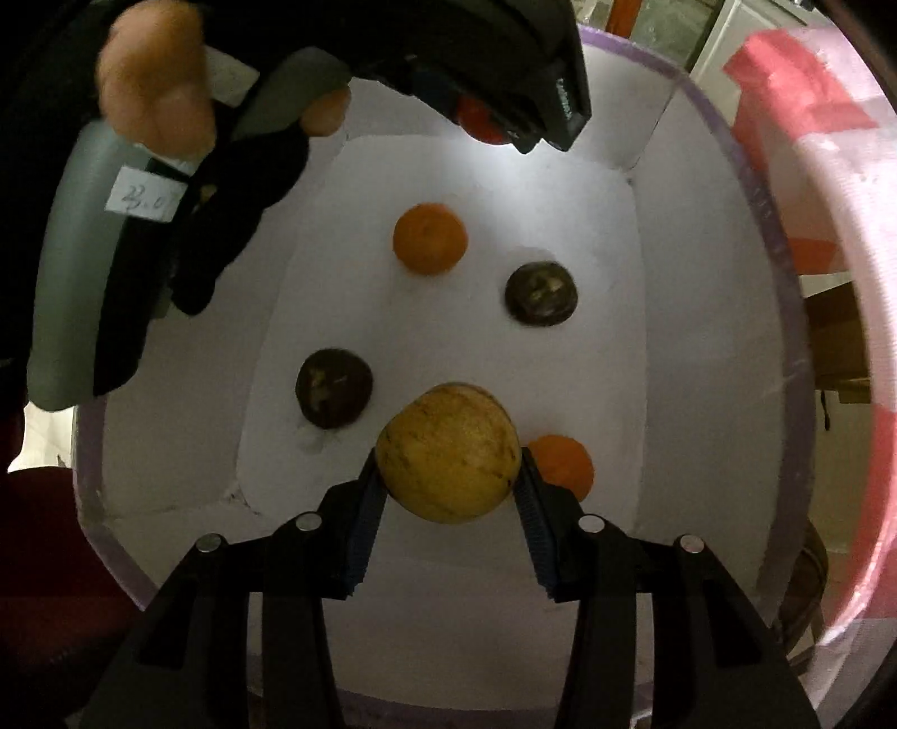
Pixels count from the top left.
How wide is the yellow fruit @ (449, 452) where the fingers would close on it (mm)? Tell me briefly.
It's about 43 millimetres across.

